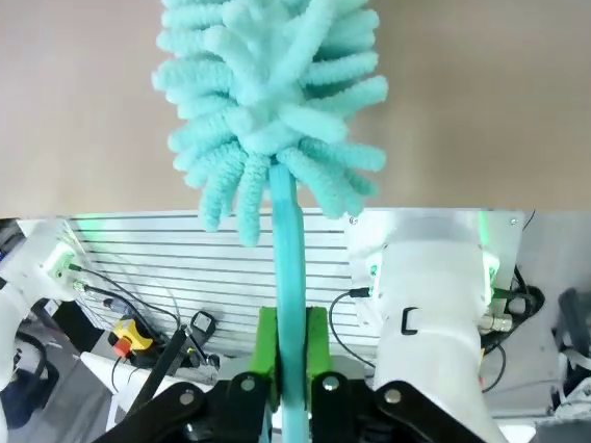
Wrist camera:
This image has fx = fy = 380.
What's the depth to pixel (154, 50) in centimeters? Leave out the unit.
27.6
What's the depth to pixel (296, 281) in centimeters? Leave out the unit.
12.1
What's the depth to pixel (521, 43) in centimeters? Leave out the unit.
20.2
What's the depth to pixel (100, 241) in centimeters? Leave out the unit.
72.5
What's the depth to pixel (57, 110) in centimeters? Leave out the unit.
34.2
